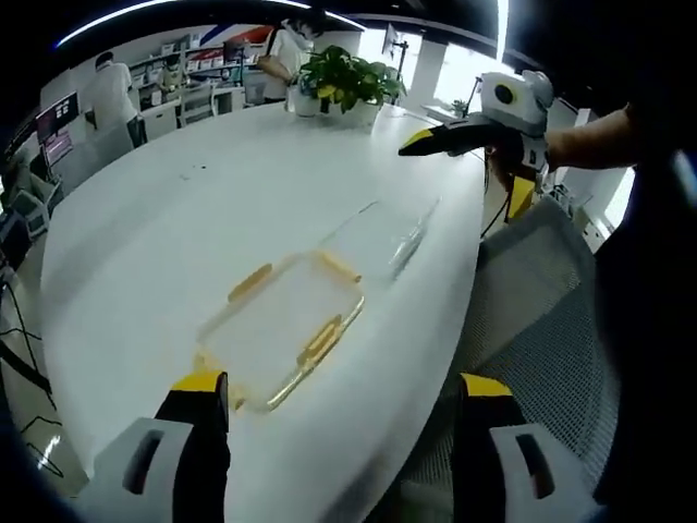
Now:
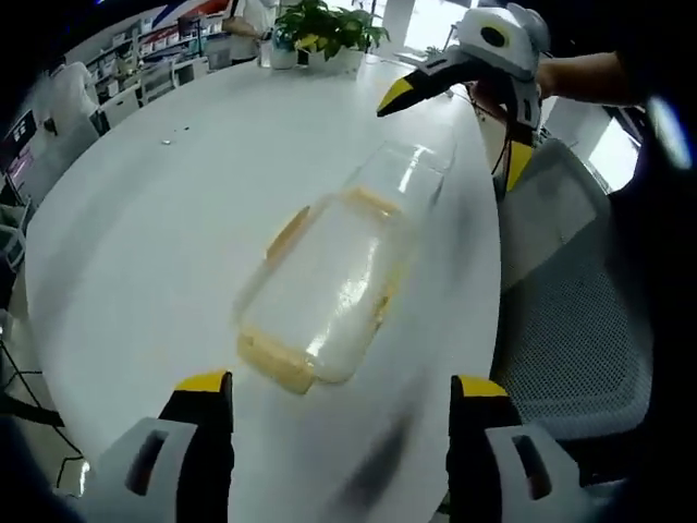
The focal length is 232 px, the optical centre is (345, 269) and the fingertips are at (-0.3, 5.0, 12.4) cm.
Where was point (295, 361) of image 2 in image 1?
[233, 383]
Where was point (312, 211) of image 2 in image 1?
[275, 269]
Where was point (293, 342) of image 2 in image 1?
[236, 369]
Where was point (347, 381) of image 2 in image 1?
[271, 410]
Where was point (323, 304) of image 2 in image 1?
[266, 346]
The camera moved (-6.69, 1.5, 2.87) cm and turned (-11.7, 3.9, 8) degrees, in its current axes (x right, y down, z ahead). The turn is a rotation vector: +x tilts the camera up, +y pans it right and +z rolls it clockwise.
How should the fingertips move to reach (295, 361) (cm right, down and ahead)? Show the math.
Match in image 1: (233, 383)
Lens distortion: too large to triangulate
Depth by eye: about 16.1 cm
Right of the camera: about -3.8 cm
Down from the camera: about 6.9 cm
From the fingertips = (right, down, depth) - fingertips = (-3.8, 6.9, 16.1) - (-0.3, 5.0, 12.4) = (-3.5, 1.9, 3.7) cm
Would the fingertips close on that exact spot? no
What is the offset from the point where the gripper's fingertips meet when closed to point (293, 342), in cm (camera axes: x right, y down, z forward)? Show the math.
Match in image 1: (236, 369)
Lens distortion: too large to triangulate
Depth by eye: about 16.9 cm
Right of the camera: about -4.0 cm
Down from the camera: about 5.6 cm
From the fingertips = (right, down, depth) - fingertips = (-4.0, 5.6, 16.9) - (-0.3, 5.0, 12.4) = (-3.7, 0.6, 4.5) cm
Would the fingertips close on that exact spot? no
